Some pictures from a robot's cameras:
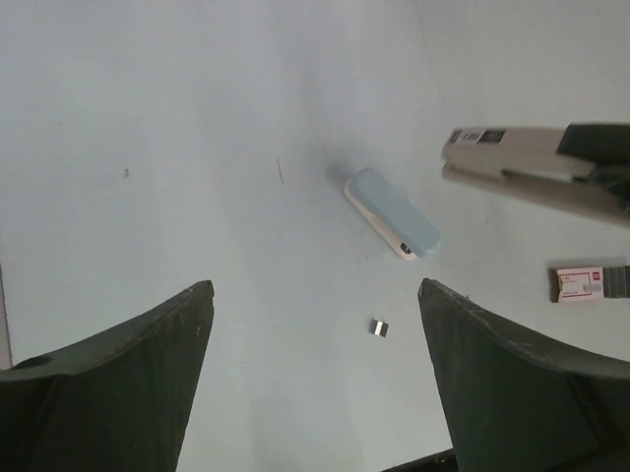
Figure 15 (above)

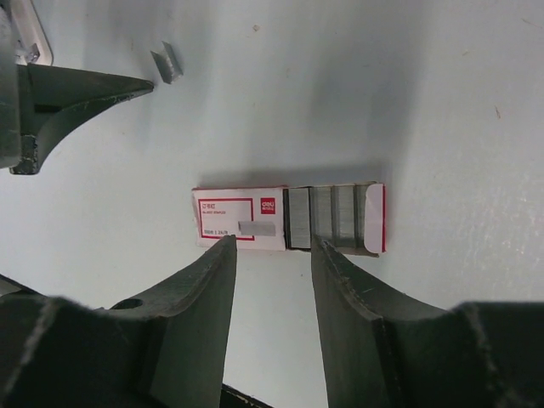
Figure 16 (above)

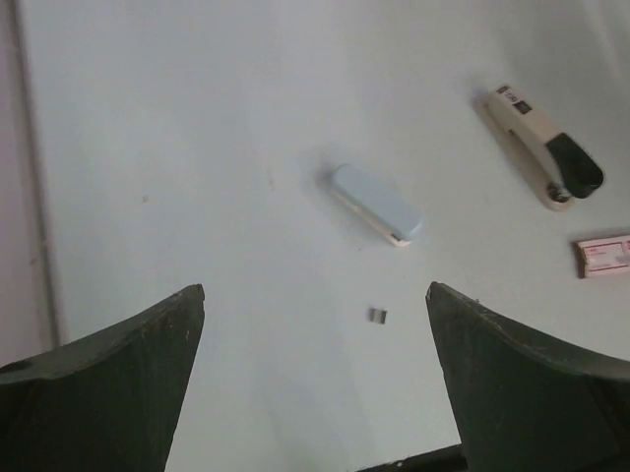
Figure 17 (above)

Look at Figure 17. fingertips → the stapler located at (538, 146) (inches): 14
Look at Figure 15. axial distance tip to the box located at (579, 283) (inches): 6
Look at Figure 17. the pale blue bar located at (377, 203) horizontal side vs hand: right
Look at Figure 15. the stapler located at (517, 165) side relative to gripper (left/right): right
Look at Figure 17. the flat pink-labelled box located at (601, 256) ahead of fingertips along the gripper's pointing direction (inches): 6
